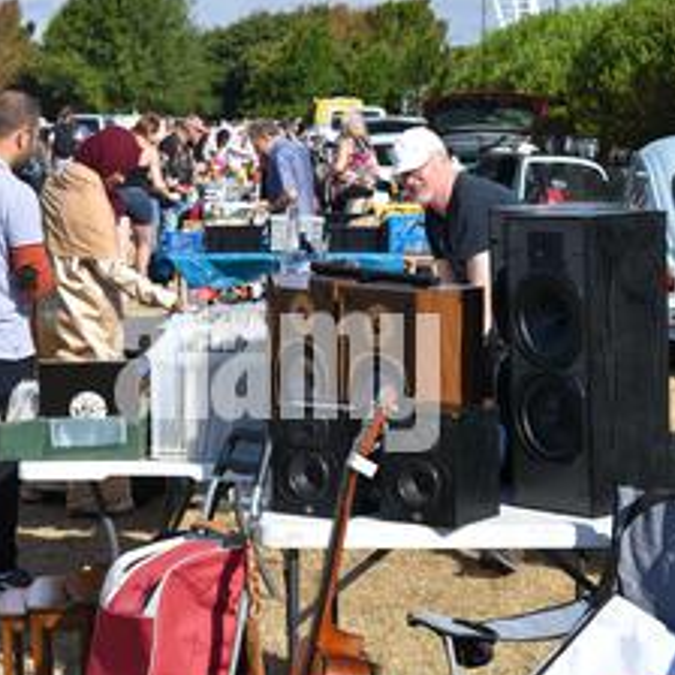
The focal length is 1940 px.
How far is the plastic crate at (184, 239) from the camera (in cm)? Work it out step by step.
Endpoints: (158, 244), (204, 239)
Actual size ≈ 30.6 cm
Size in pixels = √((204 - 158)² + (244 - 239)²) = 46 px
Distance = focal length × actual size / size in pixels = 1940 × 30.6 / 46 = 1290.5 cm
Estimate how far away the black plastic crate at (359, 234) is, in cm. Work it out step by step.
Endpoints: (325, 234), (386, 234)
Actual size ≈ 36.7 cm
Size in pixels = 386 - 325 = 61 px
Distance = focal length × actual size / size in pixels = 1940 × 36.7 / 61 = 1167.2 cm
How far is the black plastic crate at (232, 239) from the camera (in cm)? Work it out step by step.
Endpoints: (203, 237), (266, 237)
Actual size ≈ 39.0 cm
Size in pixels = 266 - 203 = 63 px
Distance = focal length × actual size / size in pixels = 1940 × 39.0 / 63 = 1201.0 cm
